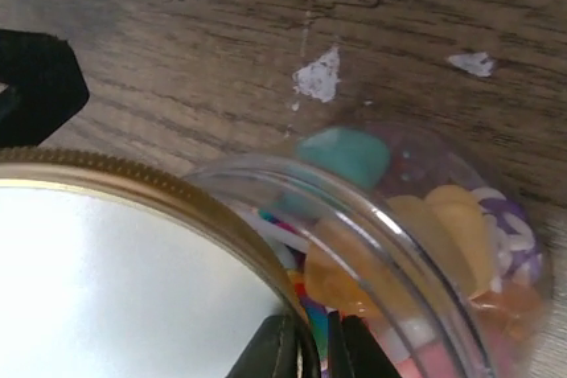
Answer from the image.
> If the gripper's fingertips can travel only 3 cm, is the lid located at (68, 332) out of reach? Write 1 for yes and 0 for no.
1
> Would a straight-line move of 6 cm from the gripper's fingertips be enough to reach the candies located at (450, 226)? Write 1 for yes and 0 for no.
1
